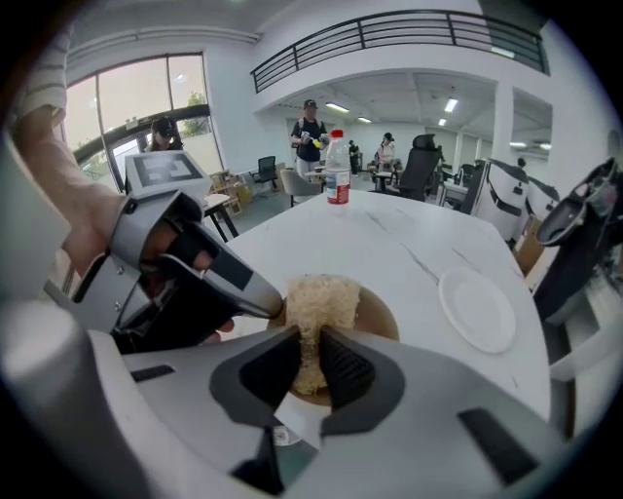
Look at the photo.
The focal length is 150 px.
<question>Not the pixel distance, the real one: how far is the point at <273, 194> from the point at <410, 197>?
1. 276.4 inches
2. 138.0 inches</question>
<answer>2</answer>
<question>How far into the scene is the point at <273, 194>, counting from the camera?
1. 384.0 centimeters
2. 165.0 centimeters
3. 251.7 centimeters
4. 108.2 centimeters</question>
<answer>1</answer>
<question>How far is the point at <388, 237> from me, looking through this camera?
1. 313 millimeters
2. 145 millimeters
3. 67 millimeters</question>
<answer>1</answer>
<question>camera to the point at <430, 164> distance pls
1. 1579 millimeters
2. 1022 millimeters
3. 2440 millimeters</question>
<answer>2</answer>
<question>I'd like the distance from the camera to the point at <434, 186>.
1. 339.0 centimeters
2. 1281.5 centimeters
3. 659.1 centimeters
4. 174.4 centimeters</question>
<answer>1</answer>
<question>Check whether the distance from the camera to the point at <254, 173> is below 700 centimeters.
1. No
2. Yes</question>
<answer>2</answer>
